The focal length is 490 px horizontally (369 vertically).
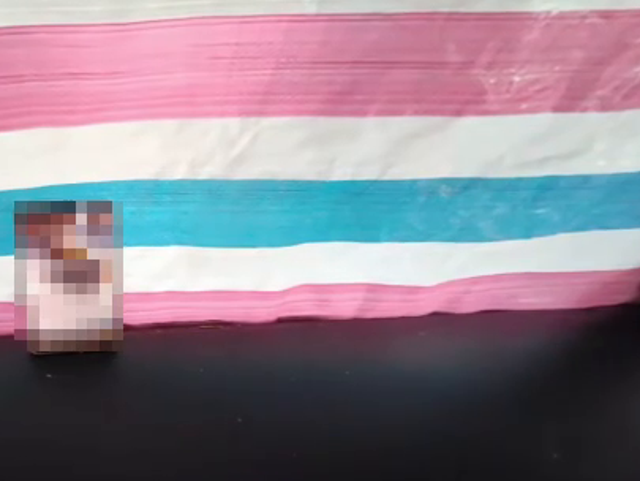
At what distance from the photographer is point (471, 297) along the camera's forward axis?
1.892 ft

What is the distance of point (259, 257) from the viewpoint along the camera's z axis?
0.428 metres

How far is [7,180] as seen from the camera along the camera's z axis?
11.47 inches

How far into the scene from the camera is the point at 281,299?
0.469m

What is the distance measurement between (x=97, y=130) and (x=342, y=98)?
0.158 metres

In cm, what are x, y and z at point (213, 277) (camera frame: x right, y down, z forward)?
(-8.0, 3.9, 41.7)

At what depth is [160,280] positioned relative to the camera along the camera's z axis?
1.298ft

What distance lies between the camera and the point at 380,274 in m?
0.493

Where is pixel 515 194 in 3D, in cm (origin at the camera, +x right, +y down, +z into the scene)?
(13.0, -4.3, 47.9)

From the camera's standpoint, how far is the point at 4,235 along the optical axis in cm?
31.7

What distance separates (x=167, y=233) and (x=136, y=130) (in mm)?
111

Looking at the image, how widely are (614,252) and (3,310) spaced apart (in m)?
0.551

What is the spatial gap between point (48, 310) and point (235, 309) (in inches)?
6.68

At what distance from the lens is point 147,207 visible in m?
0.362

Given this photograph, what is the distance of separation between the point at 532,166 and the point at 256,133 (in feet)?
0.679

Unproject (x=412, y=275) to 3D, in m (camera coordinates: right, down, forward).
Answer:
(0.073, 0.041, 0.507)

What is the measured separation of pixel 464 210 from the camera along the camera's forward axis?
472 mm

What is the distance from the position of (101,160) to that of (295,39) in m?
0.146
